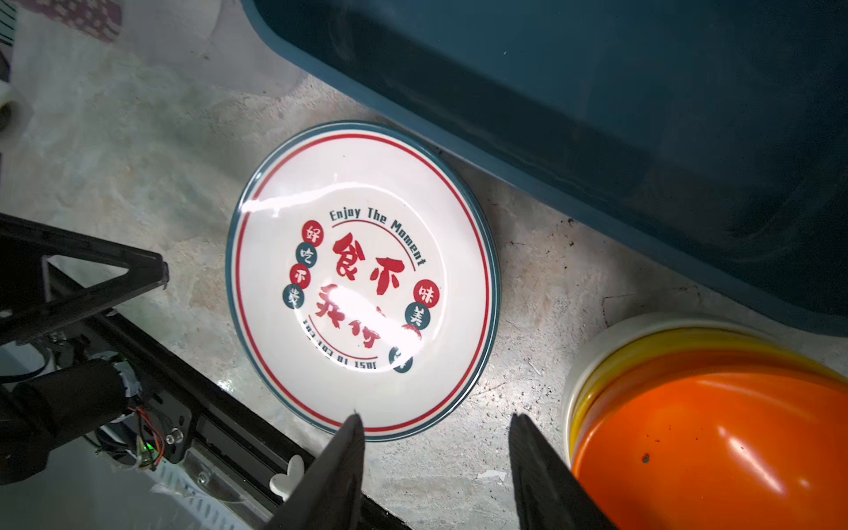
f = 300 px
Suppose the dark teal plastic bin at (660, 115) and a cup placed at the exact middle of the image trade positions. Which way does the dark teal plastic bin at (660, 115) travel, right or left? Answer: left
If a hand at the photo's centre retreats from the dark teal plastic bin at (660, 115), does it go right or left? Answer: left
